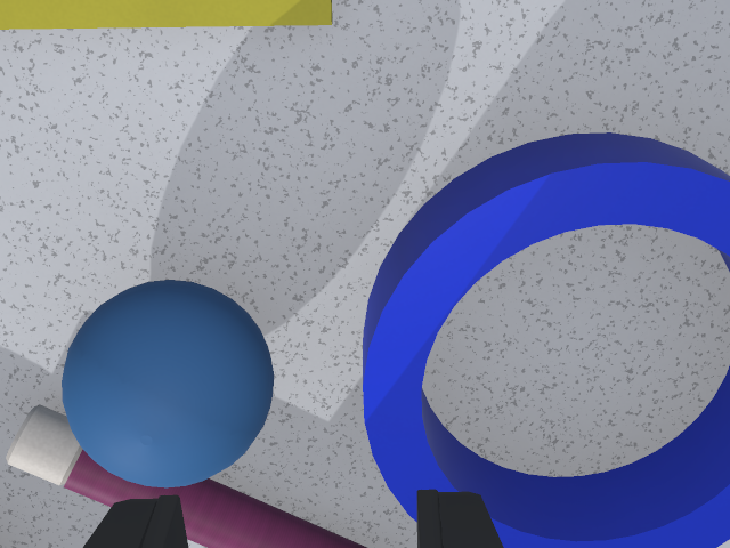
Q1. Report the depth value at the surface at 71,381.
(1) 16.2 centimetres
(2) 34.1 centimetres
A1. 1

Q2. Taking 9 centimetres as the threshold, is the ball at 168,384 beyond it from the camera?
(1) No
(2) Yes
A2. 2

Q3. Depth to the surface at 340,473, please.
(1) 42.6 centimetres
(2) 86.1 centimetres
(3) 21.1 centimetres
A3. 3

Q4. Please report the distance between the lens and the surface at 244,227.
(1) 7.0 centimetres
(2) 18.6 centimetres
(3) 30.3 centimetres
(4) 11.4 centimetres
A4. 2

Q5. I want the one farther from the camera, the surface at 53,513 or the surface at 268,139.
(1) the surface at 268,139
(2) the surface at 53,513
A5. 2

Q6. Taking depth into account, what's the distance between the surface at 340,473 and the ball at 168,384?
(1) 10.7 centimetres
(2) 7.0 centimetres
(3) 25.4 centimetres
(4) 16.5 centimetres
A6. 2

